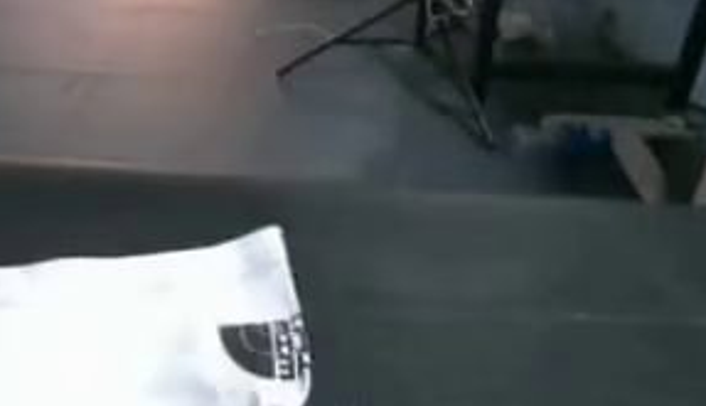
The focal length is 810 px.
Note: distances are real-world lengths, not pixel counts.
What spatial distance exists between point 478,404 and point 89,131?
187.9cm

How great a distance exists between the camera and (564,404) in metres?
0.245

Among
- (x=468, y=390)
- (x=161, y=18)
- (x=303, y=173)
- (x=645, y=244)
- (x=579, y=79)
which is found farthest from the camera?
(x=161, y=18)

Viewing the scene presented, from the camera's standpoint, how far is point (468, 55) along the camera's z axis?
2336 mm

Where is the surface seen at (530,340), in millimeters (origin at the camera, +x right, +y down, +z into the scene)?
(55, 44, 266)

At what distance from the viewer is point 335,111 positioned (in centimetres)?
209.4

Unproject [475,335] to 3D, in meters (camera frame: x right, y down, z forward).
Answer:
(0.038, 0.043, 0.265)

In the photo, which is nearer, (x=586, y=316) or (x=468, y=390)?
(x=468, y=390)

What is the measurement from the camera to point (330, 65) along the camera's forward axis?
2.316 metres

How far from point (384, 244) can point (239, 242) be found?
0.174 ft

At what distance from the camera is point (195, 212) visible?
30.8 cm

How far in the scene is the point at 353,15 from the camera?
2620mm

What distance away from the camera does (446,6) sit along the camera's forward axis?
7.048ft

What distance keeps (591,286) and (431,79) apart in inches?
78.61

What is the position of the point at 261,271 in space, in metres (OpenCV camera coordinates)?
(-0.032, 0.024, 0.276)

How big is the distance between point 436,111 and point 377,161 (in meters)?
0.291

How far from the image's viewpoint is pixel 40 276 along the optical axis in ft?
0.882

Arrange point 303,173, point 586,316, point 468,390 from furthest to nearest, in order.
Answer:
point 303,173, point 586,316, point 468,390

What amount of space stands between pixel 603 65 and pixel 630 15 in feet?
1.422

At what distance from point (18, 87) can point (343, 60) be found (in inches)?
35.79

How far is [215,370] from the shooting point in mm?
242

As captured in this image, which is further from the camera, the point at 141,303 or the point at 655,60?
the point at 655,60
